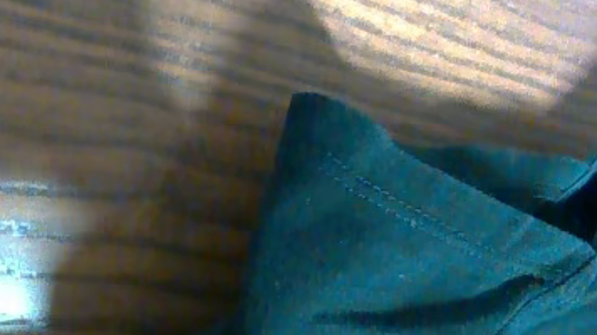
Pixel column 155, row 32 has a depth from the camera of 5 inches.
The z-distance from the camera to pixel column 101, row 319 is 5 inches.
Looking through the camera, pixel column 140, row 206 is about 5 inches away.
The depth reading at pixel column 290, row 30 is 5 inches.
